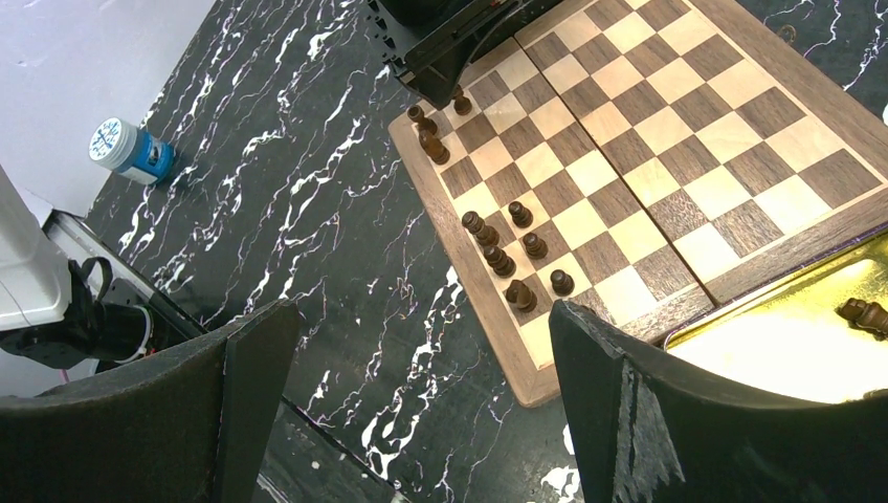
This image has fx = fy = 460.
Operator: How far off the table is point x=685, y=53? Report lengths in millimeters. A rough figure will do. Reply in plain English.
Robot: It's 25 mm up.
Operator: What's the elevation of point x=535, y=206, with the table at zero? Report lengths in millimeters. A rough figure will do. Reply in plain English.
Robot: It's 25 mm up.
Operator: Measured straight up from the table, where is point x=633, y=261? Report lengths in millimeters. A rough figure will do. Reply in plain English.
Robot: Its height is 26 mm.
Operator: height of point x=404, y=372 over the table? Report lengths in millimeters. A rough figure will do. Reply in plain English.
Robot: Its height is 0 mm.
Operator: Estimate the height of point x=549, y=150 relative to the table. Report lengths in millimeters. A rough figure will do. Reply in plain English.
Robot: Its height is 25 mm.
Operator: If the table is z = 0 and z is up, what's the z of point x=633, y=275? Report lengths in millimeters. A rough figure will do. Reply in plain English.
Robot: It's 26 mm up.
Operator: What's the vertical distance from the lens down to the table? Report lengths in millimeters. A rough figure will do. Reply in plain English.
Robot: It's 352 mm up.
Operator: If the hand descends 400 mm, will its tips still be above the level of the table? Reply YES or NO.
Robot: NO
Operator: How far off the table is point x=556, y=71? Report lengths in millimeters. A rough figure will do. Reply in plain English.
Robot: Its height is 26 mm.
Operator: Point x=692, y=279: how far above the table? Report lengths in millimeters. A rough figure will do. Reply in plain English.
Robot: It's 26 mm up.
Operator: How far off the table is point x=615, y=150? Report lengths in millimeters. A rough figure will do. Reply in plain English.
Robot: Its height is 26 mm.
